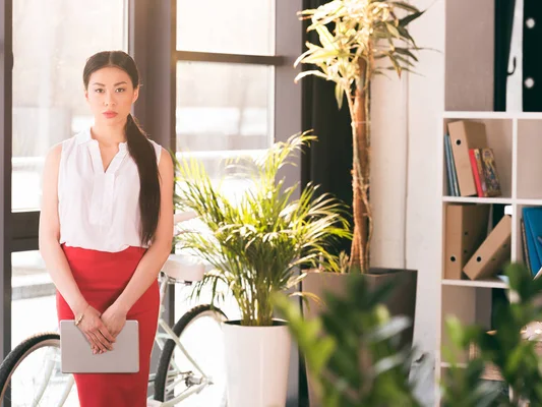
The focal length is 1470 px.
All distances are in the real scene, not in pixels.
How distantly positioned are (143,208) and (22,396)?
1.20 m

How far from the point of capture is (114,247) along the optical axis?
14.9 ft

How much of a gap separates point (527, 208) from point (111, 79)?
2719 mm

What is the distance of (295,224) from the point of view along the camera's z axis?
6391 mm

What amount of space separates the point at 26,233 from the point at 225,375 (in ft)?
4.09

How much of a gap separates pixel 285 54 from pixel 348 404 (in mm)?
7144

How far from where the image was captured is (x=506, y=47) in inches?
301

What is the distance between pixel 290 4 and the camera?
25.1 ft

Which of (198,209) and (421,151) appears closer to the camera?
(198,209)

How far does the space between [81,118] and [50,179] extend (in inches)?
66.3

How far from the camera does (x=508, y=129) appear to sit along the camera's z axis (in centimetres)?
730

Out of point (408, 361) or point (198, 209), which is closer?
point (408, 361)

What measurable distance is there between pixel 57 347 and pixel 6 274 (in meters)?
0.54

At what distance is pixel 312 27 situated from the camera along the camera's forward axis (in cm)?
687

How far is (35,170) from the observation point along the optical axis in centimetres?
592

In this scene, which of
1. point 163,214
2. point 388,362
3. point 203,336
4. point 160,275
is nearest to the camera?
point 388,362

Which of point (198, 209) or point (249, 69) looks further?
point (249, 69)

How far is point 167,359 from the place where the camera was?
20.0 feet

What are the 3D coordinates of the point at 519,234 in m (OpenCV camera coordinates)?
(1.13, 0.14, 6.69)

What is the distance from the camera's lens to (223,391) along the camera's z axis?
7.09 m

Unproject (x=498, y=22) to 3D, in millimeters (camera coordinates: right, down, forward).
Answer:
(1189, -942, 7660)

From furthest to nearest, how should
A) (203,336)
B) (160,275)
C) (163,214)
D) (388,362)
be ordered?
1. (203,336)
2. (160,275)
3. (163,214)
4. (388,362)

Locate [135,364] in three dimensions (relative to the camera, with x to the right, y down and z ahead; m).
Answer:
(-0.42, 0.50, 4.52)
